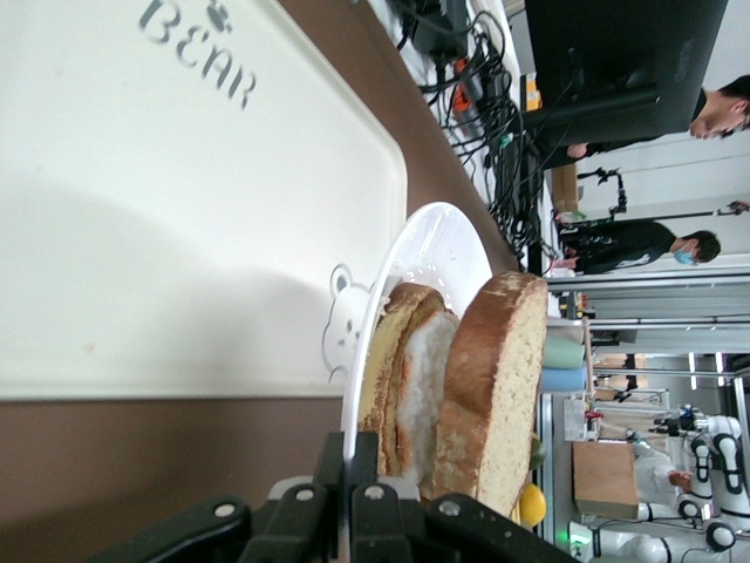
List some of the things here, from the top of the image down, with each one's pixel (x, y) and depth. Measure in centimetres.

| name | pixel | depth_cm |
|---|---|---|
| black power adapter | [438, 28] | 56.8 |
| black computer monitor | [607, 69] | 90.7 |
| white bear tray | [193, 202] | 25.0 |
| blue cylinder | [552, 379] | 111.0 |
| bread sandwich | [450, 401] | 16.7 |
| yellow lemon | [532, 502] | 100.8 |

